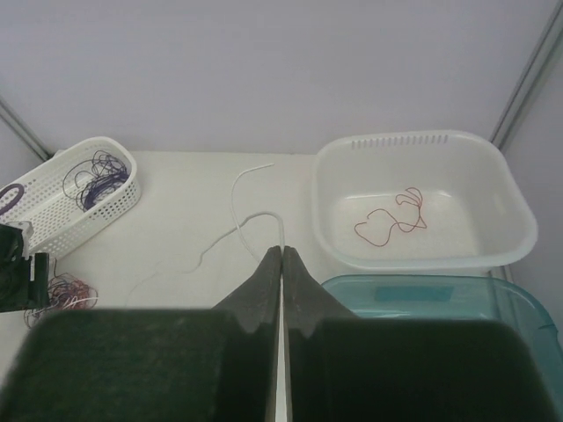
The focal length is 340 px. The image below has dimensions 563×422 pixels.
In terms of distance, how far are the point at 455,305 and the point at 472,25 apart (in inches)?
19.26

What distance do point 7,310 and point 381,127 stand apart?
0.800 metres

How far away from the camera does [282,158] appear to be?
89.1 centimetres

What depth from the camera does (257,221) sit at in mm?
779

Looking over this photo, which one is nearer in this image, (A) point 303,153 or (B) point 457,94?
(B) point 457,94

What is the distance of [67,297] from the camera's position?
27.71 inches

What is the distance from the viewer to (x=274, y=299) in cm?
8.8

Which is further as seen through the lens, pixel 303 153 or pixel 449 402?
pixel 303 153

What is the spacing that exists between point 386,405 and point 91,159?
102.5cm

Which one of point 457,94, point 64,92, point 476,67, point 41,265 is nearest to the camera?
point 41,265

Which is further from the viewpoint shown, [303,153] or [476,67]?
[303,153]

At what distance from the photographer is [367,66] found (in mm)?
677

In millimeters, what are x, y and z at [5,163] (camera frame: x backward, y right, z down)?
(-928, -763, -135)

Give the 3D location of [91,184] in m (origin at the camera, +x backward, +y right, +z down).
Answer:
(-0.888, -0.503, -0.076)

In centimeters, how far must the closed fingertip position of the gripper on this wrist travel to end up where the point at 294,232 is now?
60.4

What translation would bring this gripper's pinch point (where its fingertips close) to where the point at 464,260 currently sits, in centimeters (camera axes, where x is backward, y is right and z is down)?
(-35.1, 26.8, 5.2)

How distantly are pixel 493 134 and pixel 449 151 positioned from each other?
156 millimetres

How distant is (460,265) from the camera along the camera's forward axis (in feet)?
1.632

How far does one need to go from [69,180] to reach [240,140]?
46.3 centimetres

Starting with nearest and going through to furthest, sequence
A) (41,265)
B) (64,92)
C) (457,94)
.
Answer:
(41,265) < (457,94) < (64,92)

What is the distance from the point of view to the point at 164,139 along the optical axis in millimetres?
919

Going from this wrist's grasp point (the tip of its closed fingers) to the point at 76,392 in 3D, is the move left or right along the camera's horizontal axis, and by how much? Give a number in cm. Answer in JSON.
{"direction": "left", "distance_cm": 1.7}

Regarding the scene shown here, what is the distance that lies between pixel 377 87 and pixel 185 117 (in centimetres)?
46.1

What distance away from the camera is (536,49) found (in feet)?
1.989

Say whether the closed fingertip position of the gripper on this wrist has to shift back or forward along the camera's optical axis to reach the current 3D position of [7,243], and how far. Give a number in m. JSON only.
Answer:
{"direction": "forward", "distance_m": 0.364}

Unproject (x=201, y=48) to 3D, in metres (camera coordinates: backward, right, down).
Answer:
(-0.689, -0.165, -0.334)

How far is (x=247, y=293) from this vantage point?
9.2 cm
